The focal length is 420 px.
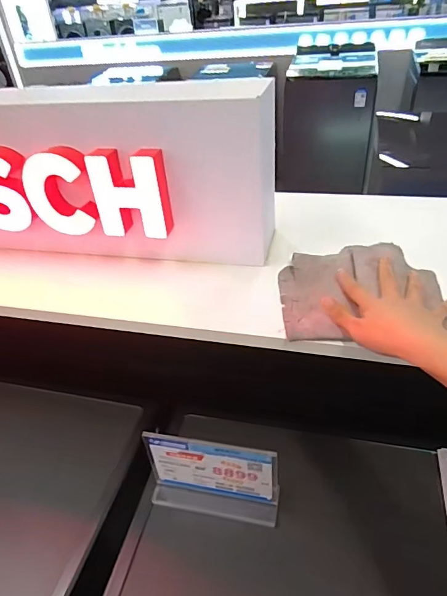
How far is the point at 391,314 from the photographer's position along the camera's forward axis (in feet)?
1.310

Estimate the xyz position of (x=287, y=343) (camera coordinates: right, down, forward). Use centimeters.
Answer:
(6.5, 4.7, 42.8)

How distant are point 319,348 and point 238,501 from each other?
0.236 metres

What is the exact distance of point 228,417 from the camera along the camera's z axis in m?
0.602

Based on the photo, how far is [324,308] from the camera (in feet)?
1.418

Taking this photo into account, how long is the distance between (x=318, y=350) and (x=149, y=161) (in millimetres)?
272

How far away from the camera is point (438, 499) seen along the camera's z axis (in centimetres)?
48.8

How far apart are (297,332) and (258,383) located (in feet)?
0.636

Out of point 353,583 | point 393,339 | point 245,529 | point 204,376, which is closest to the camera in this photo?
point 393,339

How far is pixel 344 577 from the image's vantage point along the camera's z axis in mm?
440

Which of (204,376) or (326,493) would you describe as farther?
(204,376)

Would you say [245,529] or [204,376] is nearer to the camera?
[245,529]

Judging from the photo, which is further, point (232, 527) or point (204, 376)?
point (204, 376)

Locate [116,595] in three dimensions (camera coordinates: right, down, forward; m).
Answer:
(-0.113, 0.314, 0.441)

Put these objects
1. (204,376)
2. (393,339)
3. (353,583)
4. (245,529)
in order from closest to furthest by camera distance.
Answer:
(393,339) → (353,583) → (245,529) → (204,376)

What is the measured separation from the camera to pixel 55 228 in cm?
54.0

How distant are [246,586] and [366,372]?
0.945 feet

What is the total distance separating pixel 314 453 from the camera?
534 millimetres

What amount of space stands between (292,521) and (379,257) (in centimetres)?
32.5

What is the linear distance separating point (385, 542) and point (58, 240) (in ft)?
1.788

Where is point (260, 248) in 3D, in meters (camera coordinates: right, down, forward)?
(0.047, -0.063, 0.531)

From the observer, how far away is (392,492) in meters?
0.499

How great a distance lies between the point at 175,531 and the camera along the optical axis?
1.603 feet
